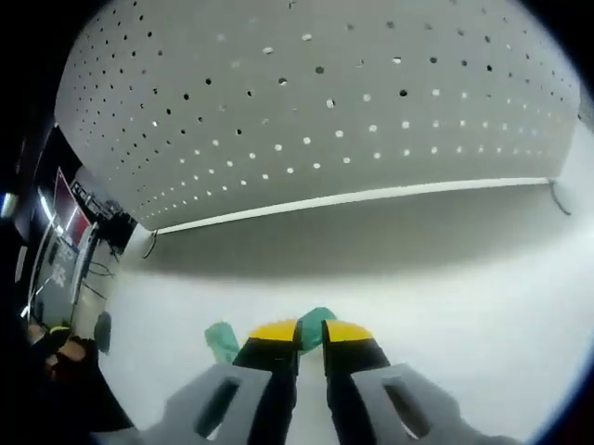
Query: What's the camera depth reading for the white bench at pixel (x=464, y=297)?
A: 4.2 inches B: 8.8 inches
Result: A
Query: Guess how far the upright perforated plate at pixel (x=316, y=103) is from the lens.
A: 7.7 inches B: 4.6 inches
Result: B
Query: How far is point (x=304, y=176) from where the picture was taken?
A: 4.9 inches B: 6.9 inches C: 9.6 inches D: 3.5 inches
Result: B
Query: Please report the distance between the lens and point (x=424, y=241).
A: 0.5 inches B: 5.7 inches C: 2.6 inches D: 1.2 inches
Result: B
